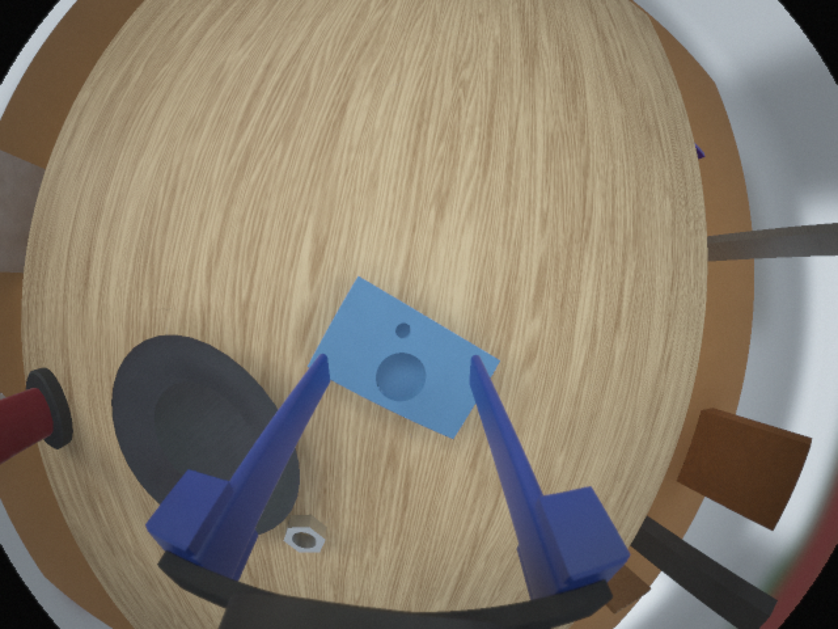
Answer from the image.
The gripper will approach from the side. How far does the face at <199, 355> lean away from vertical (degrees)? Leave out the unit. 61
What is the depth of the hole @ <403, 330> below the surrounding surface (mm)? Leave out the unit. 4
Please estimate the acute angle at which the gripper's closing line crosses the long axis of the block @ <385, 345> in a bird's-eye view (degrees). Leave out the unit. 30
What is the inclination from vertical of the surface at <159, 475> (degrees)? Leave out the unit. 62
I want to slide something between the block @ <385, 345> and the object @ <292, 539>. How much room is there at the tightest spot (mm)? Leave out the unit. 126
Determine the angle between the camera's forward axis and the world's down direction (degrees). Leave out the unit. 12
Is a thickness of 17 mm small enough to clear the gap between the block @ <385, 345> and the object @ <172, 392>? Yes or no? yes
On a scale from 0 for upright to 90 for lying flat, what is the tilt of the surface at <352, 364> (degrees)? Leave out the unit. 90
